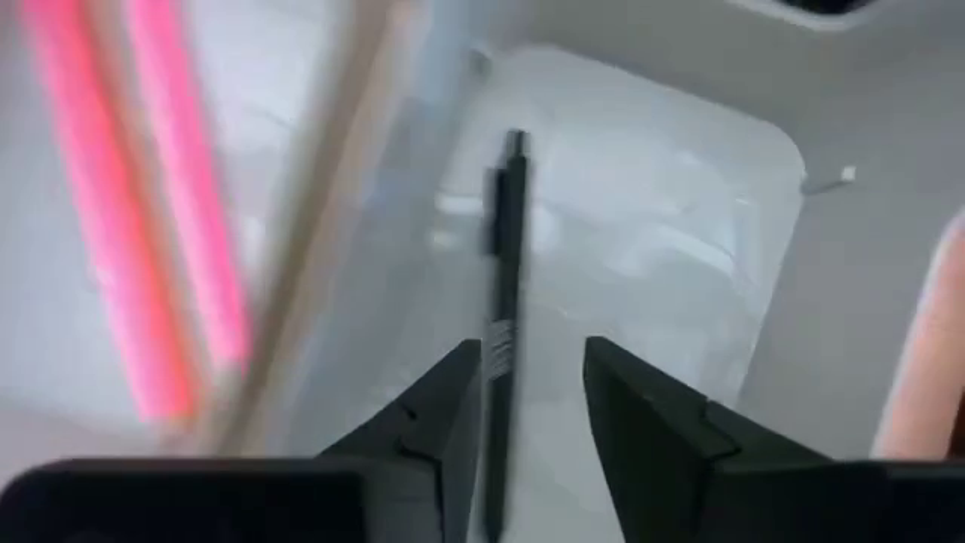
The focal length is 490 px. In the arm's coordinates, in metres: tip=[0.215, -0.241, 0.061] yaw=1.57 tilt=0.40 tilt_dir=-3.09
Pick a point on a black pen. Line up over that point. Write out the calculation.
Black pen: at (504, 287)
Going straight down, the gripper lands at: (518, 333)
Offset right in the picture ~ -0.005 m
Offset up in the picture ~ 0.017 m
Picture right, in the arm's axes = (cos(yaw), sin(yaw)) = (cos(1.57), sin(1.57)) = (0.001, 1.000)
Picture up, in the arm's axes = (-sin(yaw), cos(yaw)) = (-1.000, 0.001)
Move = offset right * picture right + offset up * picture up = -0.005 * (0.001, 1.000) + 0.017 * (-1.000, 0.001) = (-0.017, -0.005) m
Goal = tip + move = (0.215, -0.241) + (-0.017, -0.005) = (0.198, -0.246) m
Length of the move = sqrt((-0.017)**2 + (-0.005)**2) = 0.018 m
Lined up to begin with (within 0.02 m)? 0.018 < 0.02, so yes
